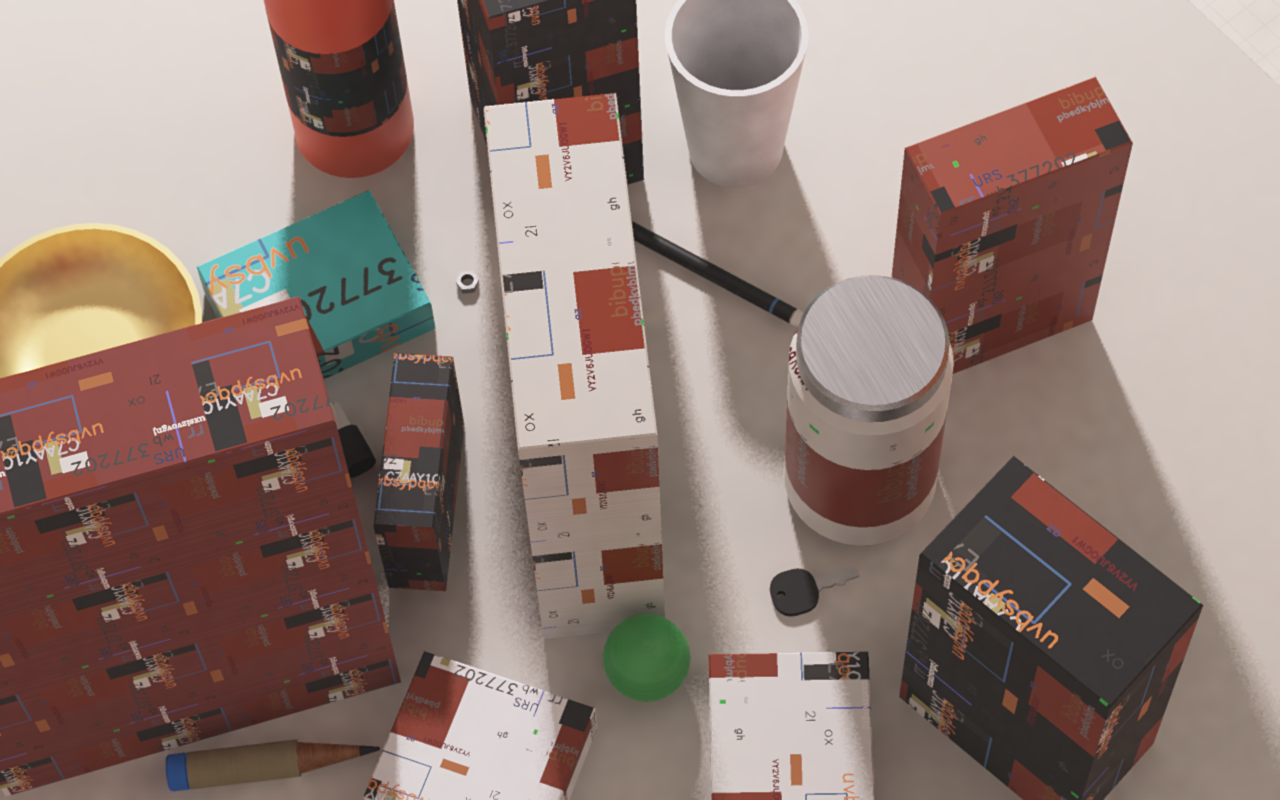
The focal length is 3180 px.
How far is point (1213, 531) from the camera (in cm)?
148.3
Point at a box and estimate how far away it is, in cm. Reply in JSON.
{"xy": [331, 281], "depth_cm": 152.1}
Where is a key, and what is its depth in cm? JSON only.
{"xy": [804, 589], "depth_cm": 147.1}
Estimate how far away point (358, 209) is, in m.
1.538
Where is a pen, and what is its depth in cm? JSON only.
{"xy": [716, 275], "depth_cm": 154.0}
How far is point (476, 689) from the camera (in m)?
1.428
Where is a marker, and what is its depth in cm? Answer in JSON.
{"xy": [254, 763], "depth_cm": 142.6}
